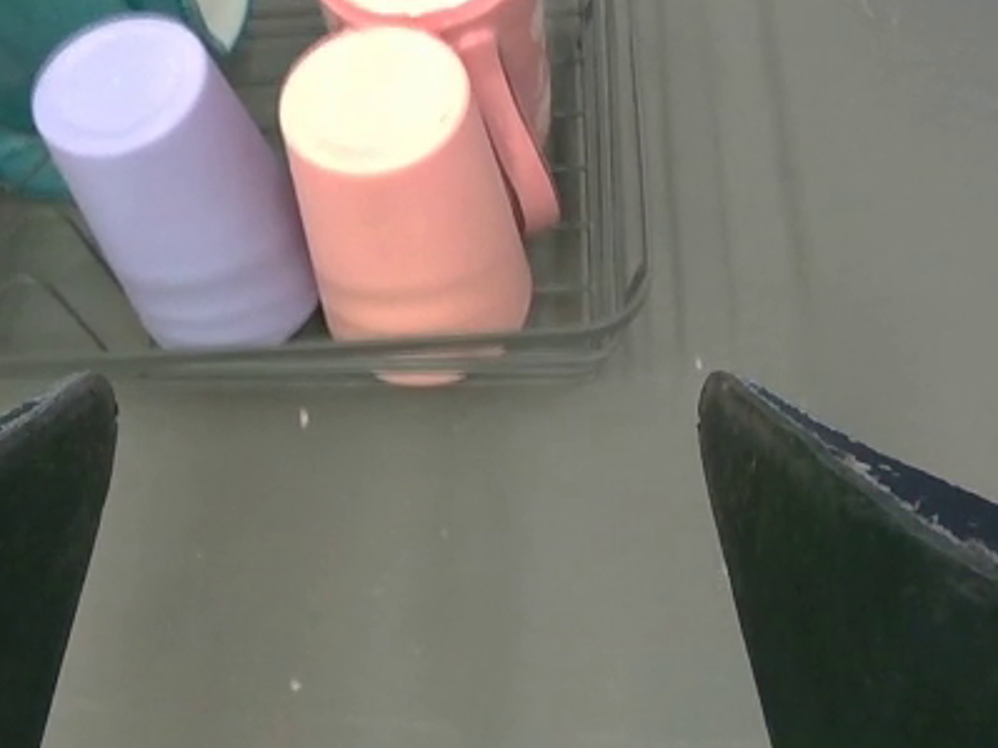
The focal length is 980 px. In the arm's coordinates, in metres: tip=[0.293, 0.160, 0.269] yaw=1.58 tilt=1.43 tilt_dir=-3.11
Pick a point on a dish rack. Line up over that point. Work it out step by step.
Dish rack: pixel (38, 308)
Spot straight below the gripper: (517, 670)
Gap right in the image ≈ -0.220 m
Gap up in the image ≈ 0.163 m
Image right, in the arm's axes = (cos(yaw), sin(yaw)) = (cos(1.58), sin(1.58)) = (-0.009, 1.000)
Image up, in the arm's axes = (-sin(yaw), cos(yaw)) = (-1.000, -0.009)
Move = gap right · image right + gap up · image up = -0.220 · (-0.009, 1.000) + 0.163 · (-1.000, -0.009) = (-0.161, -0.221) m
Goal = tip + move = (0.293, 0.160) + (-0.161, -0.221) = (0.132, -0.061) m
Length of the move = √((-0.161)² + (-0.221)²) = 0.273 m
Already lined up (within 0.02 m)? 0.273 ≥ 0.02, so no
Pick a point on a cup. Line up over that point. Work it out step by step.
Cup: pixel (171, 171)
Spot straight below the gripper: (517, 670)
Gap right in the image ≈ -0.098 m
Gap up in the image ≈ 0.132 m
Image right, in the arm's axes = (cos(yaw), sin(yaw)) = (cos(1.58), sin(1.58)) = (-0.009, 1.000)
Image up, in the arm's axes = (-sin(yaw), cos(yaw)) = (-1.000, -0.009)
Move = gap right · image right + gap up · image up = -0.098 · (-0.009, 1.000) + 0.132 · (-1.000, -0.009) = (-0.131, -0.099) m
Goal = tip + move = (0.293, 0.160) + (-0.131, -0.099) = (0.162, 0.061) m
Length of the move = √((-0.131)² + (-0.099)²) = 0.164 m
Already lined up (within 0.02 m)? 0.164 ≥ 0.02, so no
